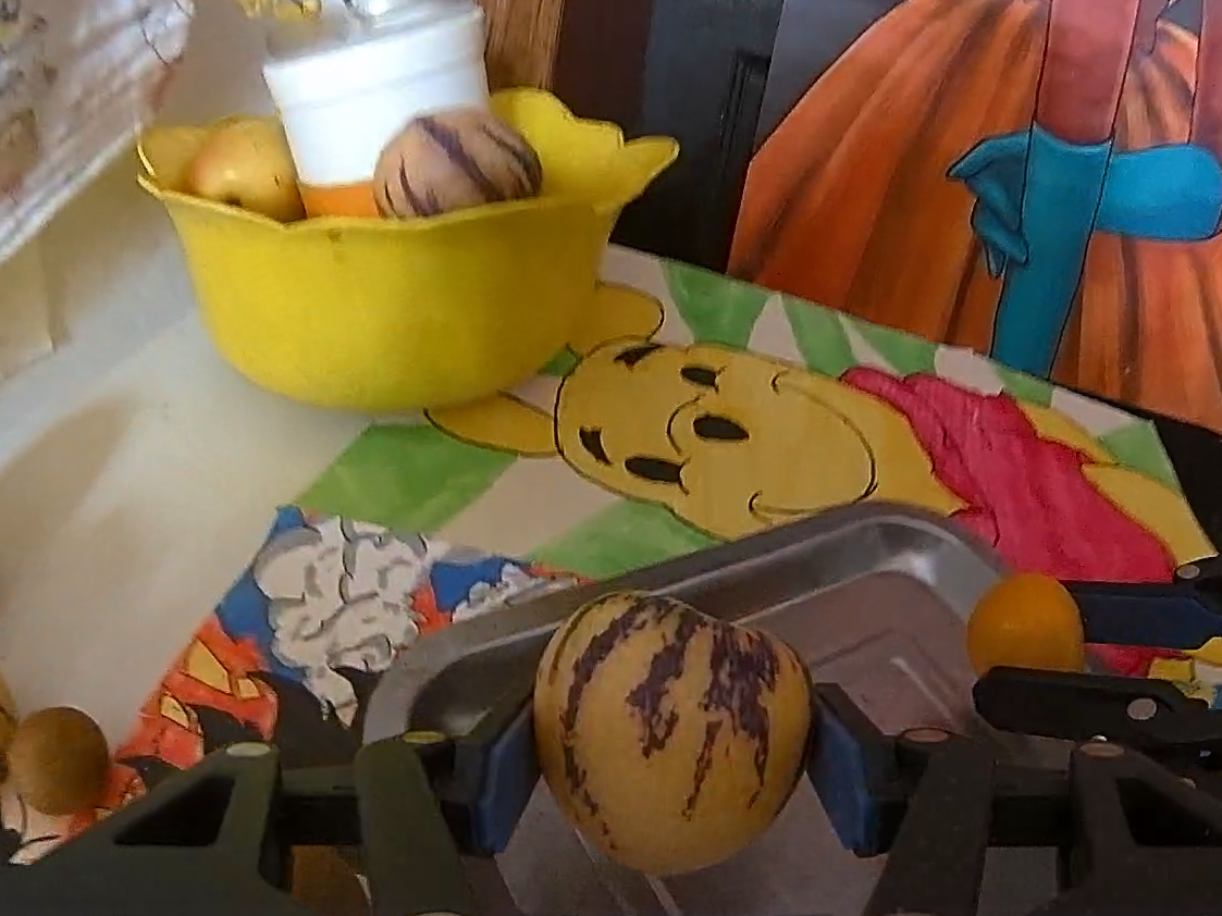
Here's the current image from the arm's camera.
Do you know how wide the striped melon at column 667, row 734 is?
The breadth of the striped melon at column 667, row 734 is about 4.7cm.
